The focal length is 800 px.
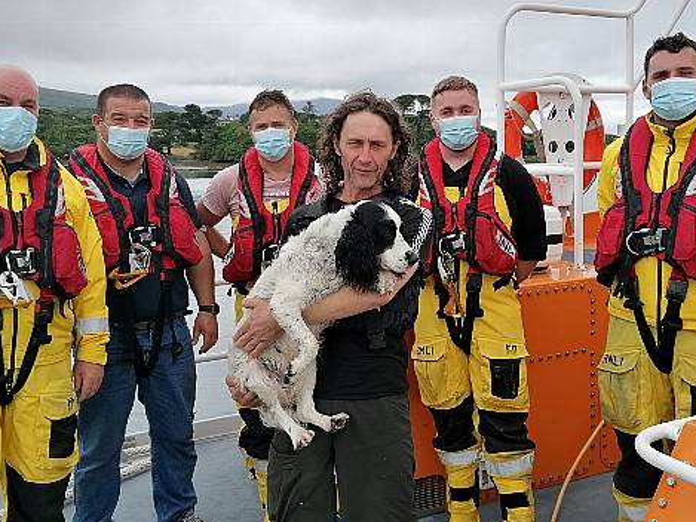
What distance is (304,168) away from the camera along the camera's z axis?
2856 millimetres

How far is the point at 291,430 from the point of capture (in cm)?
183

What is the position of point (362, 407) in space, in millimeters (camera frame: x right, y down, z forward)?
(35, 333, 1841)

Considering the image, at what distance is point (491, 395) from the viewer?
102 inches

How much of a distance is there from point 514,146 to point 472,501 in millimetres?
2839

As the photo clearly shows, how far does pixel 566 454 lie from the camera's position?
3203 mm

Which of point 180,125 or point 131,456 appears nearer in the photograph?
point 180,125

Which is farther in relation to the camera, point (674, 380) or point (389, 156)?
point (674, 380)

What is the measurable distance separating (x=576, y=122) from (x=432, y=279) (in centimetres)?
89

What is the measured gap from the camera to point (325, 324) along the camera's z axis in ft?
6.02

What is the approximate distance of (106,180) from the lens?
2.62m

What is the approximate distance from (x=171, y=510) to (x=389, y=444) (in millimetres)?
1419

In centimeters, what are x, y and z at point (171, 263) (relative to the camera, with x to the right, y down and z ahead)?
(-60, 1, 272)

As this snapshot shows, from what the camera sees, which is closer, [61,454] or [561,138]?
[61,454]

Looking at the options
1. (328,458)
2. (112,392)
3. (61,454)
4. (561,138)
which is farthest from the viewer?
(561,138)

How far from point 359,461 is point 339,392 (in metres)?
0.16

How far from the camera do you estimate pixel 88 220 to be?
2343 millimetres

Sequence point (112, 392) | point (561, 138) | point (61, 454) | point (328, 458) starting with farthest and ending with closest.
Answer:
point (561, 138), point (112, 392), point (61, 454), point (328, 458)

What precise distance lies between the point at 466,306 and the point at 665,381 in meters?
0.64

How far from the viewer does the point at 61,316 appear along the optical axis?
2273mm

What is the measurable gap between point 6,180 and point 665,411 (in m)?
1.98

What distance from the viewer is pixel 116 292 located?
2661mm

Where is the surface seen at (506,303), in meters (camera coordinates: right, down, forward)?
(0.52, 0.14, 2.60)
